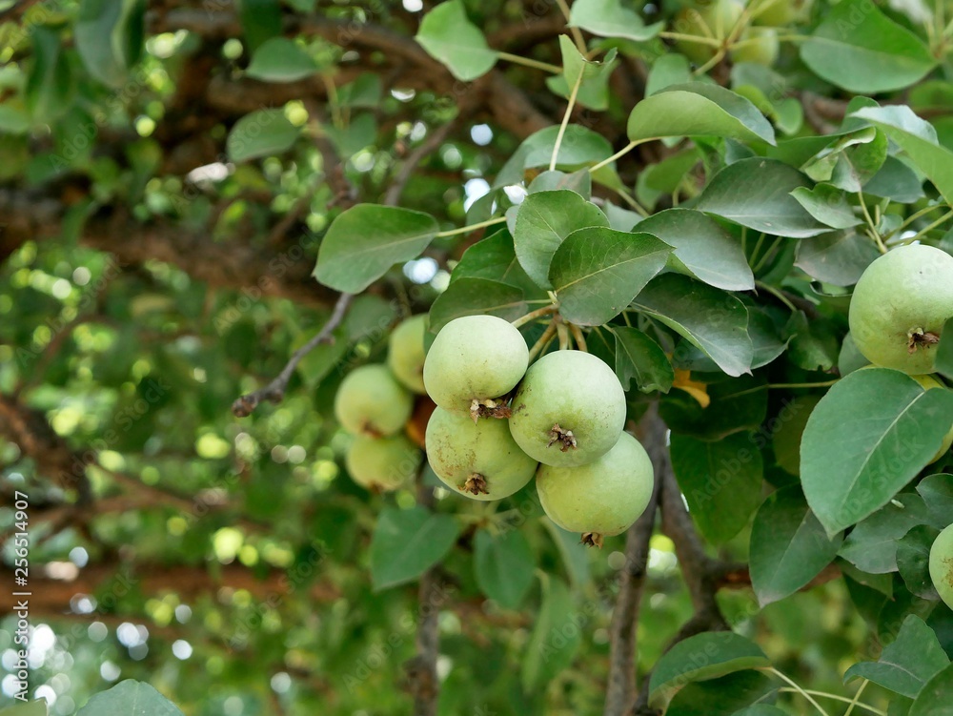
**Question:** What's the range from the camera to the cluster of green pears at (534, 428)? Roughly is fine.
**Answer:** roughly 49cm

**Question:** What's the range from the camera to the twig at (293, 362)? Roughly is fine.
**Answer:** roughly 62cm

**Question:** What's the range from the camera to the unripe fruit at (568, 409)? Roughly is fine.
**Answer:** roughly 48cm

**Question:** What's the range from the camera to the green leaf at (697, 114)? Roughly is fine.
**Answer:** roughly 54cm

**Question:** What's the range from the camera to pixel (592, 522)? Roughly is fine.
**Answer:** roughly 51cm

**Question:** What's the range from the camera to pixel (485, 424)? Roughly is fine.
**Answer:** roughly 50cm

